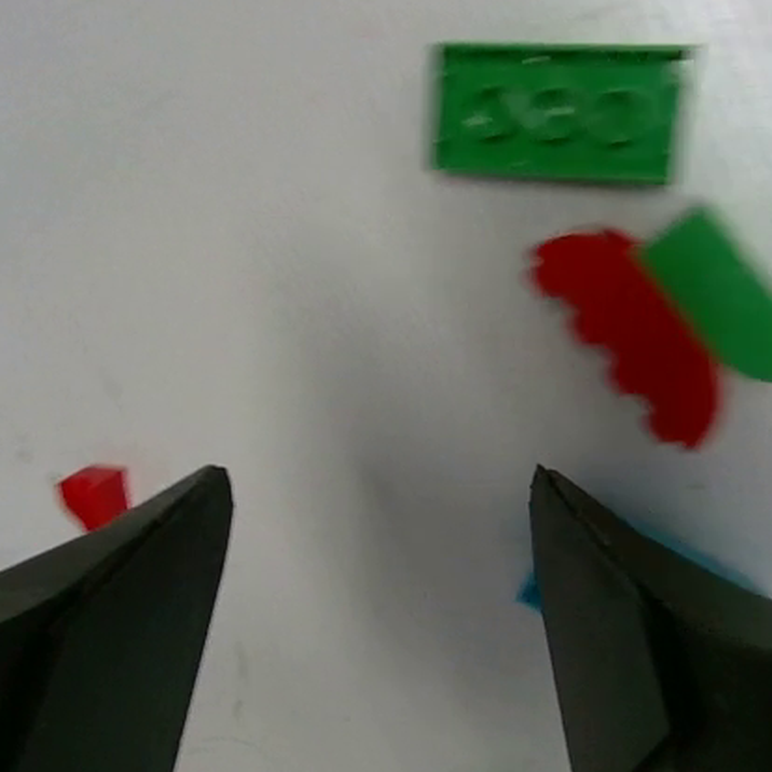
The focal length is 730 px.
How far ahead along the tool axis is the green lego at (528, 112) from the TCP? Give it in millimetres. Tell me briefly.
Still 96 millimetres.
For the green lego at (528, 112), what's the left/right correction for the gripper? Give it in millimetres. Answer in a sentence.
It comes to 36 millimetres to the right.
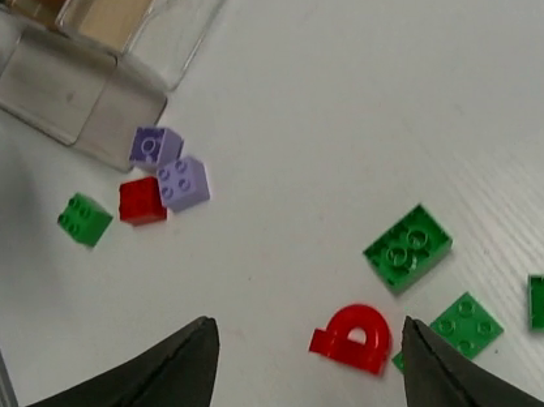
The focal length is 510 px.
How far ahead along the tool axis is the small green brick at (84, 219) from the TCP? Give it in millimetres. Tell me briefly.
Still 213 millimetres.
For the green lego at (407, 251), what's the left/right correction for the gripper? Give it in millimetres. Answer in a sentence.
It comes to 53 millimetres to the right.
